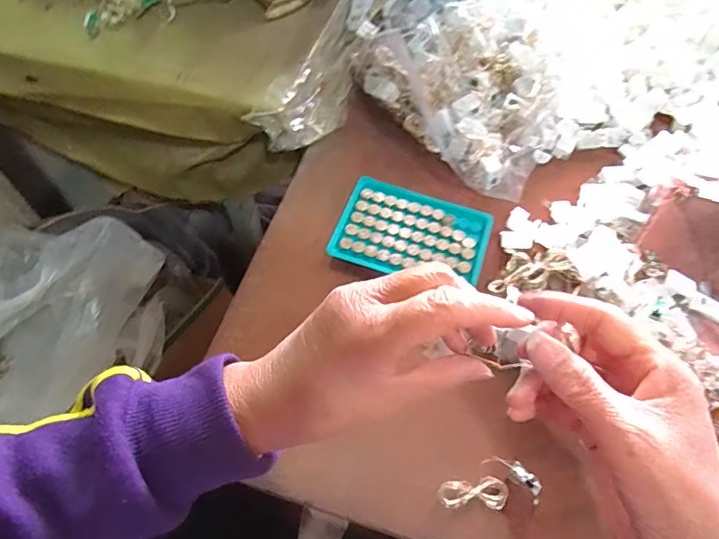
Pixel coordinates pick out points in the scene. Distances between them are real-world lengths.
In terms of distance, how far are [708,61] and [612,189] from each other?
0.801ft

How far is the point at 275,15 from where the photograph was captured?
22.23 inches

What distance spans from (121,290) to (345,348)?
1.519ft

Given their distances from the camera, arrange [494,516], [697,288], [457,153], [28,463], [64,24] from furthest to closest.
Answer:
[64,24]
[457,153]
[697,288]
[494,516]
[28,463]

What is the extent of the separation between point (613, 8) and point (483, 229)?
38.0 centimetres

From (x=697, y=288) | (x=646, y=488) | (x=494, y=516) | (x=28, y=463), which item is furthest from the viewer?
(x=697, y=288)

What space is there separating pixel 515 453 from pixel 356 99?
392mm

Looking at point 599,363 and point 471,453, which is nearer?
point 599,363

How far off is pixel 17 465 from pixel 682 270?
485 millimetres

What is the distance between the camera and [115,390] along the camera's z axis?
9.79 inches

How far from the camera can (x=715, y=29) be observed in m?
0.582

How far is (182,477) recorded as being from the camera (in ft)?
0.782

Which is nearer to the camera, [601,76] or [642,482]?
[642,482]

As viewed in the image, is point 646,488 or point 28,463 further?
point 28,463

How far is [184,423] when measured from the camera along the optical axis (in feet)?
0.788

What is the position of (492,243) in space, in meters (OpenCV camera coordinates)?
(0.120, -0.024, 0.449)

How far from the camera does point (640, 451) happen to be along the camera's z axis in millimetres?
204

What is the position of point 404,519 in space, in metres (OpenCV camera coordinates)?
(0.030, 0.168, 0.334)

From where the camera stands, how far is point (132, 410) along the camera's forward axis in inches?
9.66

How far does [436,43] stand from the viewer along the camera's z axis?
49.7 cm

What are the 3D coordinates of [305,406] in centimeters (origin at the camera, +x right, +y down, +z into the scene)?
(-2.5, 6.3, 23.1)

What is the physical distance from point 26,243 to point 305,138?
0.473m

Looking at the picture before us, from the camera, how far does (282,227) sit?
0.456m
